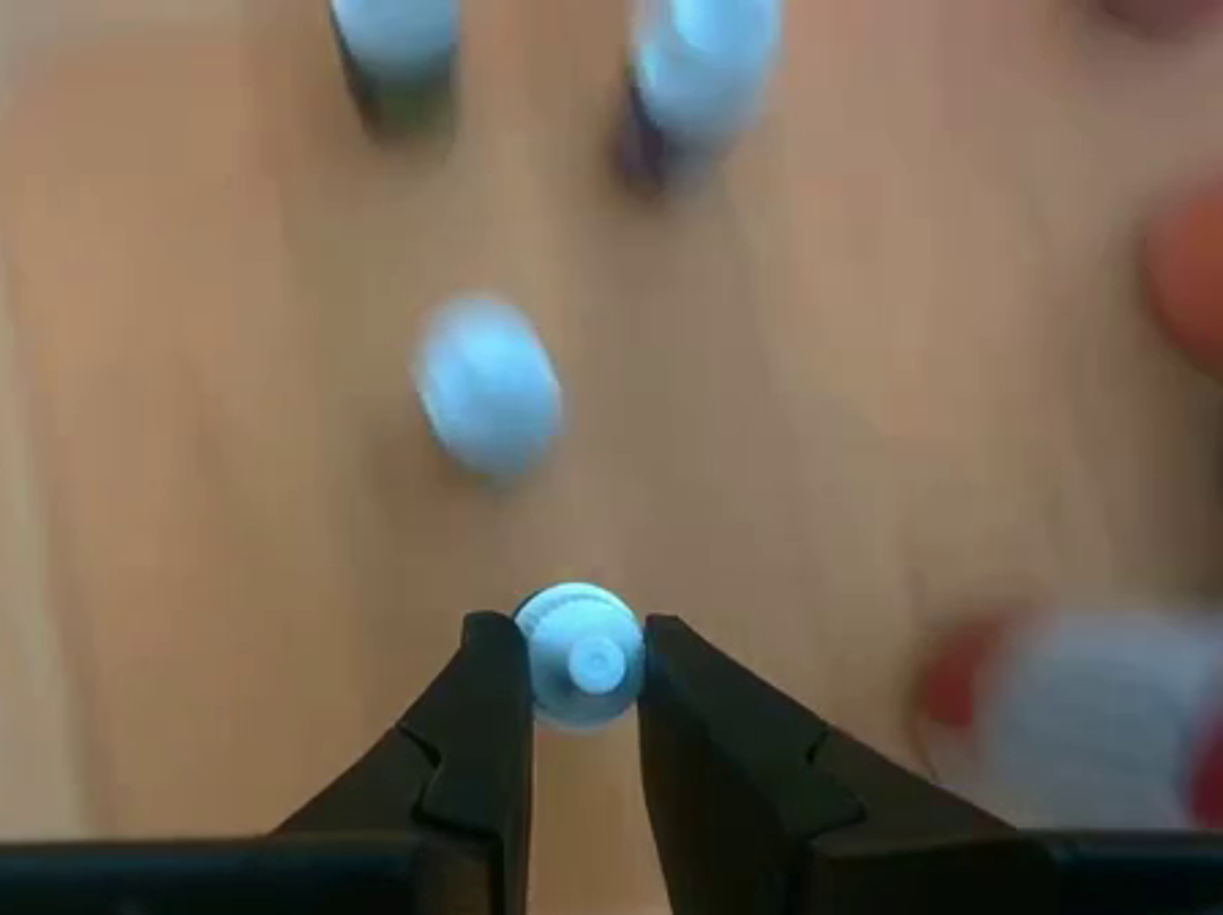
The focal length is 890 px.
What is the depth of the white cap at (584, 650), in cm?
10.7
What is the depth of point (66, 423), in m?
0.145
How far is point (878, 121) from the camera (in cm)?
15.2
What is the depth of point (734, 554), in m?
0.146
